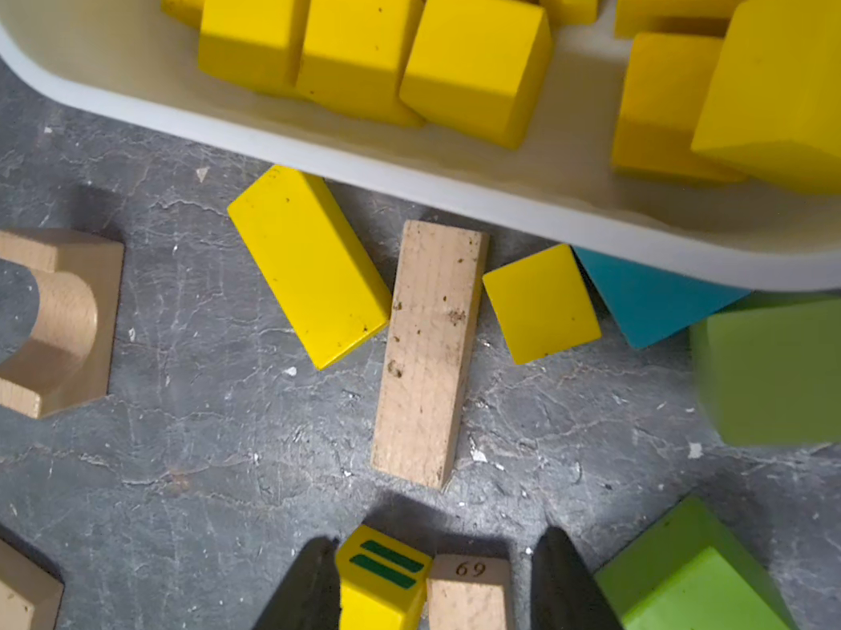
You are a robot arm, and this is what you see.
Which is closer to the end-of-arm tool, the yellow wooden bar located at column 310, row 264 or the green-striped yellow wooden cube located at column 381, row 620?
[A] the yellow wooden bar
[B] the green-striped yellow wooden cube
B

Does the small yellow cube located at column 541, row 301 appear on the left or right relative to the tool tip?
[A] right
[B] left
A

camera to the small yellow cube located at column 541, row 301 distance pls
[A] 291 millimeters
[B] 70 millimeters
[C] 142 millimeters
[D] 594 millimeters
C

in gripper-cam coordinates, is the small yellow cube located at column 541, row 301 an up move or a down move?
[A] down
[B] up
B

